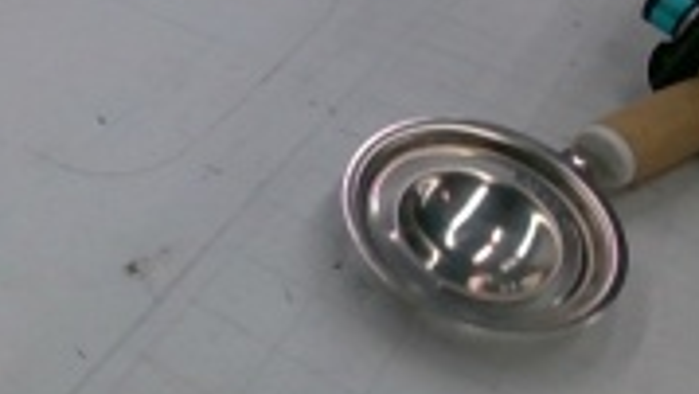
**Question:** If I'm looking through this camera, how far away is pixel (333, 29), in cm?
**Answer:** 30 cm.

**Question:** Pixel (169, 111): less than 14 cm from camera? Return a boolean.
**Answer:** False

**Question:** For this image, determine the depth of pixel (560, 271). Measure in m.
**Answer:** 0.22 m.

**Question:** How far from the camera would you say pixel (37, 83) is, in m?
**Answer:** 0.25 m.

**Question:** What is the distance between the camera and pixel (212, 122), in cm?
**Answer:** 25 cm.

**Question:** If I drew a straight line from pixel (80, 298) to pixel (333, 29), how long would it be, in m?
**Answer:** 0.14 m.

